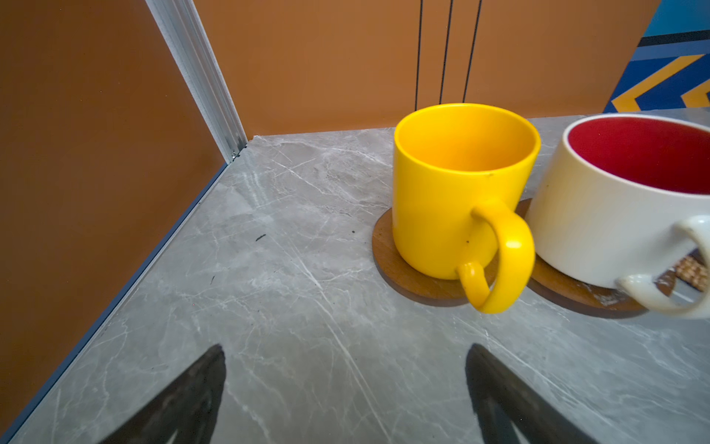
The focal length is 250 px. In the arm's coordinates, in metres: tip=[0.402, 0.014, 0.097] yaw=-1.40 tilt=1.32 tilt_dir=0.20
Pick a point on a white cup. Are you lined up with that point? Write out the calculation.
White cup: at (617, 216)
Going straight down, the gripper lands at: (360, 422)
Error right in the picture ≈ 0.154 m
Error up in the picture ≈ 0.066 m
Picture right, in the arm's axes = (cos(yaw), sin(yaw)) = (cos(-1.40), sin(-1.40)) = (0.170, -0.985)
Picture up, in the arm's axes = (-sin(yaw), cos(yaw)) = (0.985, 0.170)
Move = error right * picture right + error up * picture up = 0.154 * (0.170, -0.985) + 0.066 * (0.985, 0.170) = (0.091, -0.140) m
Target = tip + move = (0.402, 0.014) + (0.091, -0.140) = (0.493, -0.126) m
Distance to move = sqrt(0.091^2 + (-0.140)^2) = 0.167 m
Lined up (within 0.02 m)? 0.167 >= 0.02, so no
